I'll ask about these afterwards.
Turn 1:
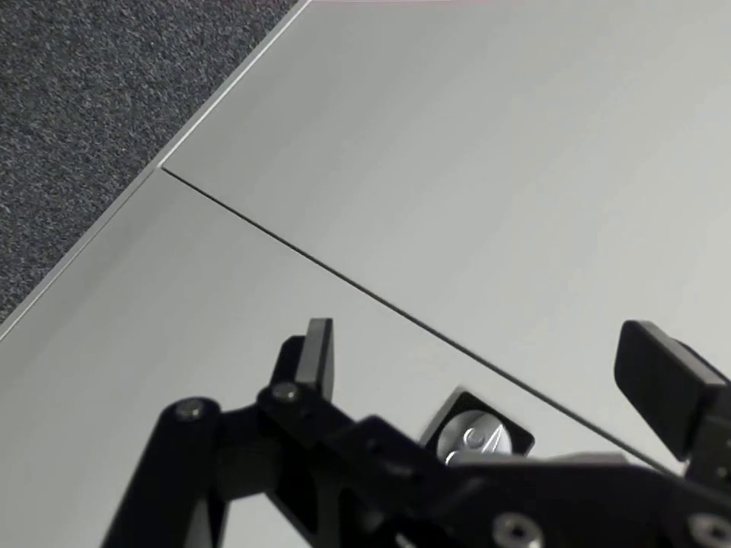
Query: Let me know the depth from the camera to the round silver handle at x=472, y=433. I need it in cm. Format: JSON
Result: {"estimate_cm": 49.4}
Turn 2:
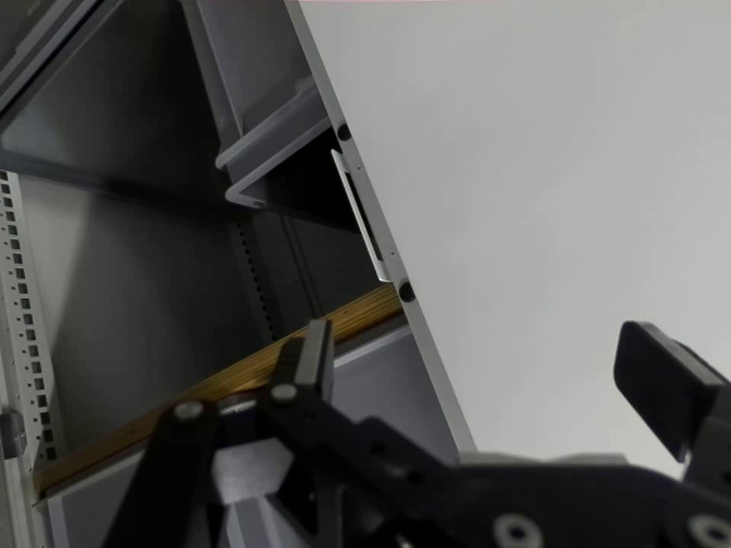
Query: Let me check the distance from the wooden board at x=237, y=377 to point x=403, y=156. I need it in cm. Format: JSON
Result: {"estimate_cm": 27.8}
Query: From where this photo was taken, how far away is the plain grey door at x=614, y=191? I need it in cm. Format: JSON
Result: {"estimate_cm": 31.2}
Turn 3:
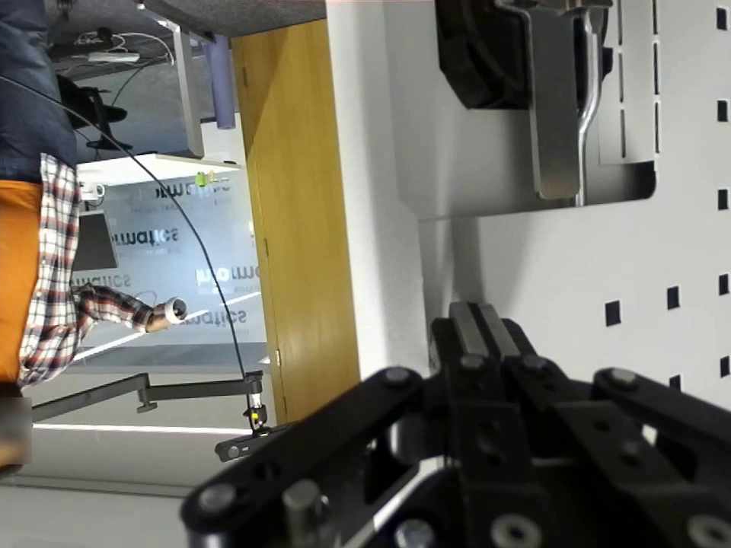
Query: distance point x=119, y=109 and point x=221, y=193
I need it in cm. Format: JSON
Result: {"estimate_cm": 87.6}
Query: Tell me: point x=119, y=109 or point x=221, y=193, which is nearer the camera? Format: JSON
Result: {"estimate": "point x=119, y=109"}
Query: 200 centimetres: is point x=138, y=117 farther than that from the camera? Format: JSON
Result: {"estimate": true}
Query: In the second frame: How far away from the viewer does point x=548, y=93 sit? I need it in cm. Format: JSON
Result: {"estimate_cm": 33.6}
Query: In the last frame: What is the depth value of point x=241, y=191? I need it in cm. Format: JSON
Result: {"estimate_cm": 346.6}
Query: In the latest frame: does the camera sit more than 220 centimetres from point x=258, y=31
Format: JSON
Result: {"estimate": true}
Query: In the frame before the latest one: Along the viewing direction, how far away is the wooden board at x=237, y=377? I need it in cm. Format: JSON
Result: {"estimate_cm": 51.7}
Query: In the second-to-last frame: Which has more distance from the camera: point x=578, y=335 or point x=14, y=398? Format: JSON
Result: {"estimate": "point x=14, y=398"}
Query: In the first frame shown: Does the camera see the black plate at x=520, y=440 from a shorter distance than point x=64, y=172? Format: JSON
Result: {"estimate": true}
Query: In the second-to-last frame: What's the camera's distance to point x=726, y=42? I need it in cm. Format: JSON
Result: {"estimate_cm": 28.8}
